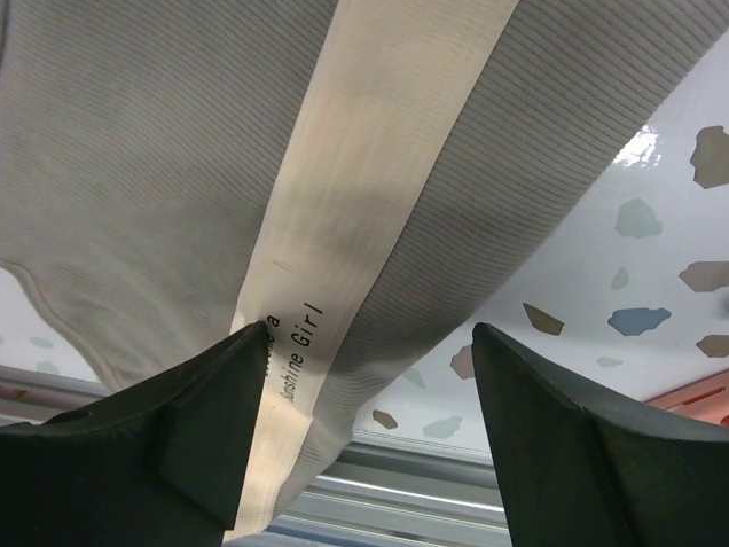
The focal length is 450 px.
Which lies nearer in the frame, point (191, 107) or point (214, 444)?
point (214, 444)

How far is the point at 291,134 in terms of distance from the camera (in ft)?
0.44

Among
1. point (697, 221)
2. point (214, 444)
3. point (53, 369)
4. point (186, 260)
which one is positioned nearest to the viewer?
point (214, 444)

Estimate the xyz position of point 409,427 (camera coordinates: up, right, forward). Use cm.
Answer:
(-6.9, 2.0, 20.0)

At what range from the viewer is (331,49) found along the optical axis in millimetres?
118

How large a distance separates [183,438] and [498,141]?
101 mm

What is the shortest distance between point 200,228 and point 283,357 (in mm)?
54

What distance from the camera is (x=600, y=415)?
72 millimetres

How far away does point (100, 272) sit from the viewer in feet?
0.59

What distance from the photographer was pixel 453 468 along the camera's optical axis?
0.707 feet

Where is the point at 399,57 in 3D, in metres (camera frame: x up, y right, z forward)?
(0.055, 0.009, 0.114)

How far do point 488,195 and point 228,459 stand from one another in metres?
0.10

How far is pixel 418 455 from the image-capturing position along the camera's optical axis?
21.3 cm

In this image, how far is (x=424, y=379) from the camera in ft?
0.60

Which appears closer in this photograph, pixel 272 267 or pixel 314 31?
pixel 314 31

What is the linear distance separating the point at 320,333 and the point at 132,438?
0.09 meters

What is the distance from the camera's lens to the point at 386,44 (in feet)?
0.37

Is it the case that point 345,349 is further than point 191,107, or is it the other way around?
point 345,349

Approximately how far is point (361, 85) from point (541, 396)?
0.290ft

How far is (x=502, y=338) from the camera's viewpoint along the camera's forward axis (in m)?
0.12

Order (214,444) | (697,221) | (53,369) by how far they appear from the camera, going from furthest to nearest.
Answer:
1. (53,369)
2. (697,221)
3. (214,444)

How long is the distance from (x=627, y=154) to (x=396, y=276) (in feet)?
0.24

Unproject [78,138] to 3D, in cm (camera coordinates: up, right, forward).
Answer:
(4.4, -9.4, 14.8)
